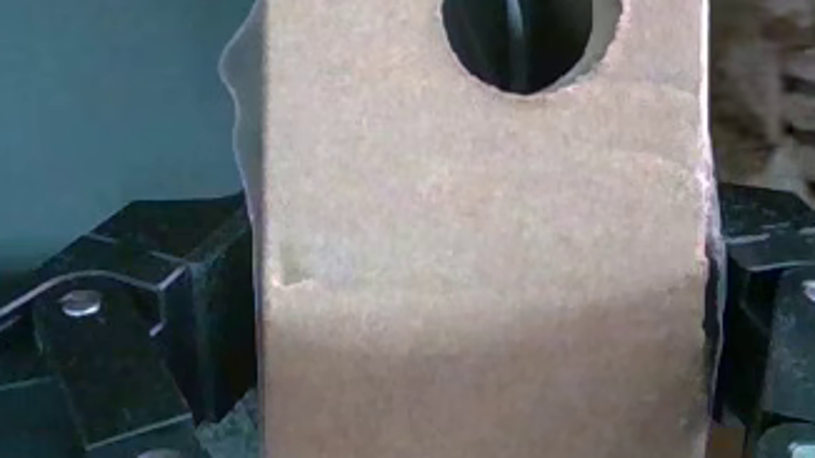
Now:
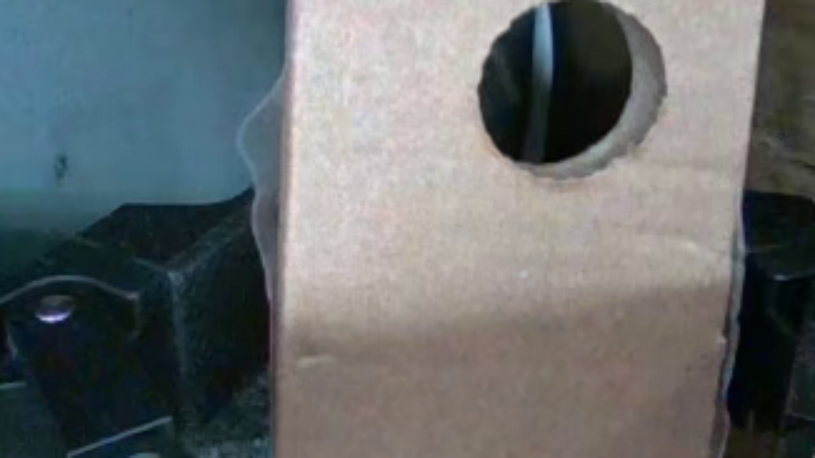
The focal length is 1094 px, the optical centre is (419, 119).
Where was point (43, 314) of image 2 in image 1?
on the gripper
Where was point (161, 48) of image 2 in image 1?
[201, 135]
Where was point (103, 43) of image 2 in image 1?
[158, 133]
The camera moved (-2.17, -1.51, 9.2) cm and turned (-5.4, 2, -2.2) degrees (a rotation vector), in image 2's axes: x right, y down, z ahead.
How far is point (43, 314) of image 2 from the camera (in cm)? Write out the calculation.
Match in image 1: it moves with the camera, so can't triangulate
Estimated depth: about 11.0 cm
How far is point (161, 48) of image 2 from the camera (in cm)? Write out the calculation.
Match in image 1: (201, 135)
Lens distortion: small
Without the rotation = (201, 135) rotated by (5.4, -2, 2.2) degrees = (162, 22)
Disparity in y = 22 - 48 = -26 px
Pixels from centre = 22 - 119 = -97 px
Depth = (focal length * move down - pixels from centre * move ahead) / disparity = (1094 * (-1.51) - (-97) * 9.2) / (-26) = (-1651.94 - (-892.4)) / (-26) = -759.54 / (-26) = 29.2 cm
